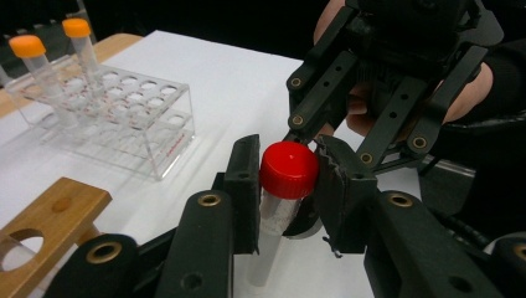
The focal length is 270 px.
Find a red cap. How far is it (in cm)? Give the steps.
Position in the image: (289, 163)
Opposite edges: (283, 198), (294, 143)
Apparent span = √((294 − 283)² + (198 − 143)²) = 56 px
Physical span ≈ 2.1 cm
Distance = focal length × physical span / apparent span = 270 × 2.1 / 56 = 10.1 cm
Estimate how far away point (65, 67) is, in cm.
26.0
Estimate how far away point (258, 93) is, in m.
0.414
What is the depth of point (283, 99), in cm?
40.8
